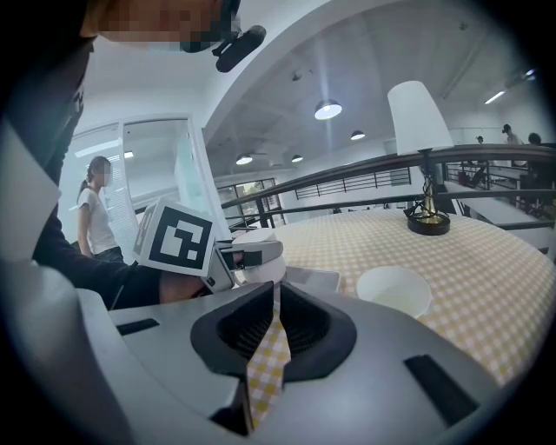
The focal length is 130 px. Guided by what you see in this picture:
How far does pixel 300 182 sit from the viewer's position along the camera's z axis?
0.83m

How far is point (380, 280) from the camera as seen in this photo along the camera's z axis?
0.17 m

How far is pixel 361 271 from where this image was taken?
0.21 m

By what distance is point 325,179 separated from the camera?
2.406 feet

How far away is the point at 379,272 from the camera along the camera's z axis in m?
0.18

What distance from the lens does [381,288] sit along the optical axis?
6.15 inches

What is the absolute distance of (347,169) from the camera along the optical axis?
621 millimetres

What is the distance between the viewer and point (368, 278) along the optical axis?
0.18 metres

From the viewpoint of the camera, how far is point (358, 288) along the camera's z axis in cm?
17.2
